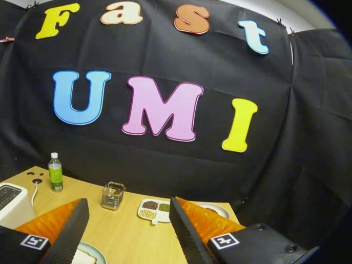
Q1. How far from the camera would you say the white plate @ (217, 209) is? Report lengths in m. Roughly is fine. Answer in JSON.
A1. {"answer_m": 0.67}

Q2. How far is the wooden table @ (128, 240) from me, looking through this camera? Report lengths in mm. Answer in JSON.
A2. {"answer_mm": 429}

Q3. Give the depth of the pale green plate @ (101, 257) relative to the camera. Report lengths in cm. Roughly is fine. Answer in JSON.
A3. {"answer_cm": 30}

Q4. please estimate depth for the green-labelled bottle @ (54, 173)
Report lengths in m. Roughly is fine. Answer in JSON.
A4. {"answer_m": 0.56}

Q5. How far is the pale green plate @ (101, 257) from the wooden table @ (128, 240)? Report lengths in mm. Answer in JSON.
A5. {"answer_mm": 137}

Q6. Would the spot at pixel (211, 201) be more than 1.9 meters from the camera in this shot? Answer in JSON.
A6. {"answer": false}

